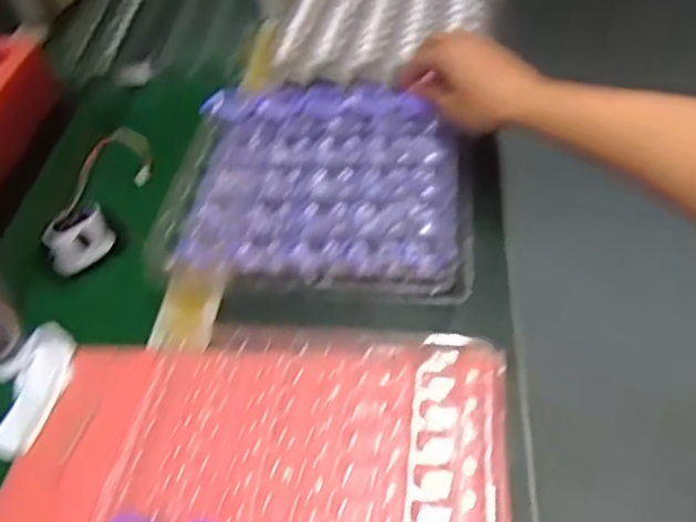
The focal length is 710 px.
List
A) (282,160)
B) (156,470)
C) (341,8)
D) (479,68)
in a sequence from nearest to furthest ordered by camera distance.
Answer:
(156,470)
(479,68)
(282,160)
(341,8)

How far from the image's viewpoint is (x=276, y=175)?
665mm

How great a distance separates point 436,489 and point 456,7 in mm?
594

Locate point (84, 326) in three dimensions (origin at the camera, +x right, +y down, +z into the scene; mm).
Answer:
(-243, 61, 660)

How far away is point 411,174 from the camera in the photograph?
0.642 metres

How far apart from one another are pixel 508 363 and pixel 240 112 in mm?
359

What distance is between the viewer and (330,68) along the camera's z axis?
80.4 cm

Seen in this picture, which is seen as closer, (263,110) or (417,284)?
(417,284)

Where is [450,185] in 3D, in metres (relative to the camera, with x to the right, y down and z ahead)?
(0.090, -0.067, 0.627)

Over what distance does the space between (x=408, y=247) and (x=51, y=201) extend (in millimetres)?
557

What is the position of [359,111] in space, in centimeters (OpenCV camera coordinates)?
(1.1, -14.6, 69.5)

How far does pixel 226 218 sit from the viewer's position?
0.650 meters

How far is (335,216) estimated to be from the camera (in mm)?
605

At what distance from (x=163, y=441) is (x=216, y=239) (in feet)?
0.636

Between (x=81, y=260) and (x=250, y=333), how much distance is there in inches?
8.23

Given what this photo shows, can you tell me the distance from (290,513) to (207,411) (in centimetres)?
10.1

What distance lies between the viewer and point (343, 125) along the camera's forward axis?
693mm

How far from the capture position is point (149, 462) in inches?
19.01

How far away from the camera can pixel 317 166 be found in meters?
0.680

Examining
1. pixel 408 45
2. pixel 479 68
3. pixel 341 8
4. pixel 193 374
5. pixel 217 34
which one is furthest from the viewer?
pixel 217 34

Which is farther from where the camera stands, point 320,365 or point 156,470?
point 320,365

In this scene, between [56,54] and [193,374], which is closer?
[193,374]

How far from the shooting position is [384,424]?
0.491 metres
